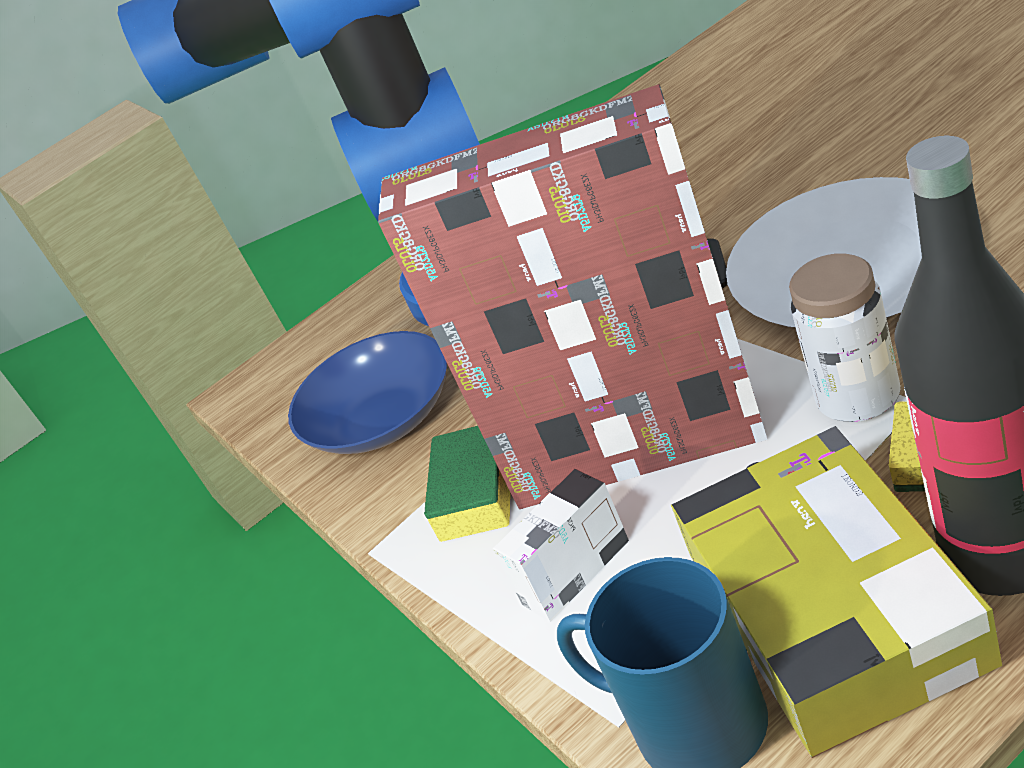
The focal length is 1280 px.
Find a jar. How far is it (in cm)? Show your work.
Pixel: (844, 337)
Edge pixels: (826, 255), (861, 420)
Size in pixels = √((861 − 826)² + (420 − 255)²) = 169 px
Actual size ≈ 12.4 cm
Depth = focal length × actual size ÷ size in pixels = 1280 × 12.4 ÷ 169 = 93.9 cm
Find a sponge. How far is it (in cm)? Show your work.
Pixel: (464, 486)
Edge pixels: (426, 492), (500, 473)
Size in pixels = √((500 − 426)² + (492 − 473)²) = 76 px
Actual size ≈ 6.1 cm
Depth = focal length × actual size ÷ size in pixels = 1280 × 6.1 ÷ 76 = 102.7 cm
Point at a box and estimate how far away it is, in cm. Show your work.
Pixel: (562, 544)
Edge pixels: (515, 591), (609, 497)
Size in pixels = √((609 − 515)² + (591 − 497)²) = 133 px
Actual size ≈ 9.3 cm
Depth = focal length × actual size ÷ size in pixels = 1280 × 9.3 ÷ 133 = 89.5 cm
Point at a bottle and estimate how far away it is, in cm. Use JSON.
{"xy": [965, 374], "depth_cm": 67.8}
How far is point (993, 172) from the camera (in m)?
1.111
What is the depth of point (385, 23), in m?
1.072
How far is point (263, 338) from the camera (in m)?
2.430
